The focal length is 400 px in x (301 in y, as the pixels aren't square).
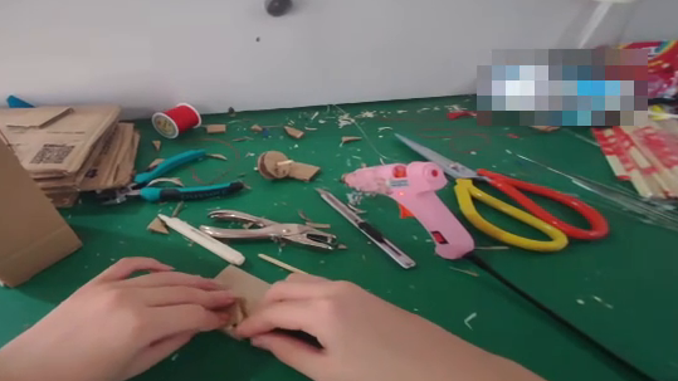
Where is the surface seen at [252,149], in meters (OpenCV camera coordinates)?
(-0.112, -0.071, 0.506)

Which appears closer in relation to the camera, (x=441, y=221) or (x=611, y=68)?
(x=441, y=221)

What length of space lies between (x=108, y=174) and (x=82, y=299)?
0.213 meters

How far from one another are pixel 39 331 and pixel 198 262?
0.140m

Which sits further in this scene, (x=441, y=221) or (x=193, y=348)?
(x=441, y=221)

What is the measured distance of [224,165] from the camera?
0.466 meters

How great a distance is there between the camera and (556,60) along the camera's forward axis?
0.639m

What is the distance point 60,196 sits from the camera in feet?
1.208

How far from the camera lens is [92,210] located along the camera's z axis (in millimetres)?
375

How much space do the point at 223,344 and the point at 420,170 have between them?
0.228m

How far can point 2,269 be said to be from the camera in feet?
0.882

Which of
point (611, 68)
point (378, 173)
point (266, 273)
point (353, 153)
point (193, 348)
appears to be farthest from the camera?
point (611, 68)

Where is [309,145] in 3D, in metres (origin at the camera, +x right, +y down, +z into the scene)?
(-0.040, -0.079, 0.526)

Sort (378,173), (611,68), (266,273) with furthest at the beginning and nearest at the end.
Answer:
(611,68)
(378,173)
(266,273)

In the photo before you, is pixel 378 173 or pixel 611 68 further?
pixel 611 68

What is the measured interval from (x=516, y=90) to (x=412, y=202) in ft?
1.276

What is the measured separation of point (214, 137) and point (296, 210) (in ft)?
0.693

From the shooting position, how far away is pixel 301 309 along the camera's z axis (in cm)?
24.6

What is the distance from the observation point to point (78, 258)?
0.326 metres

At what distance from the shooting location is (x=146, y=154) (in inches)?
18.23

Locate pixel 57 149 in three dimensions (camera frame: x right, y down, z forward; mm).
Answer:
(-292, -54, 355)

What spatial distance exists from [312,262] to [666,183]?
1.223ft

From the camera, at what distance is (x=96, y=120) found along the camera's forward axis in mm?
424
